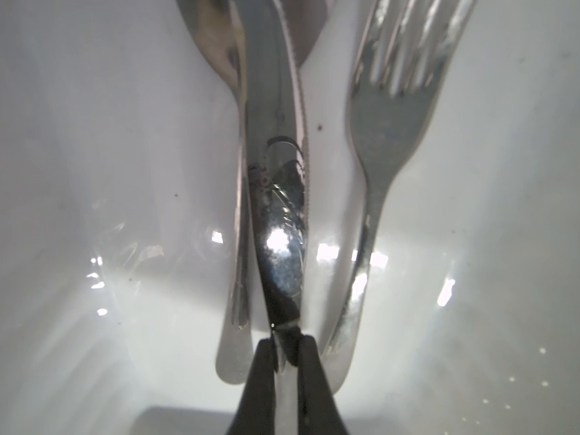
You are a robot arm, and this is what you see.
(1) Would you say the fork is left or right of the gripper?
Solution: right
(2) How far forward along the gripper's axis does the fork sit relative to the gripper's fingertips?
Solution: 9 millimeters
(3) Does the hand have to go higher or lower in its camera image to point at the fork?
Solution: up
